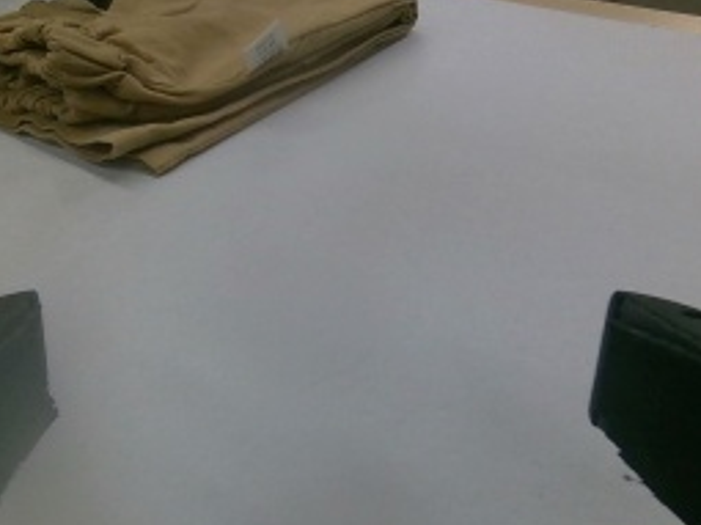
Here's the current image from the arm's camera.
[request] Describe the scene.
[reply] A folded tan fabric item with a small pale label lies on a plain white surface, towards the upper left. Two dark gripper fingers come in from the left and right edges, and the space between them is empty.
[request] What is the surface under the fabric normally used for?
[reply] Putting things on
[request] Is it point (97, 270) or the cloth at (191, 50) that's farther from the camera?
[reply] the cloth at (191, 50)
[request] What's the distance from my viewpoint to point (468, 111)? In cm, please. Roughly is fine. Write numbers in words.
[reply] thirty centimetres
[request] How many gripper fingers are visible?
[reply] There are two gripper fingers visible.
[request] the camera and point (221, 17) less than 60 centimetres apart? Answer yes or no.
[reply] yes
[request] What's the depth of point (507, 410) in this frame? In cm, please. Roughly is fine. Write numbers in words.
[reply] seventeen centimetres
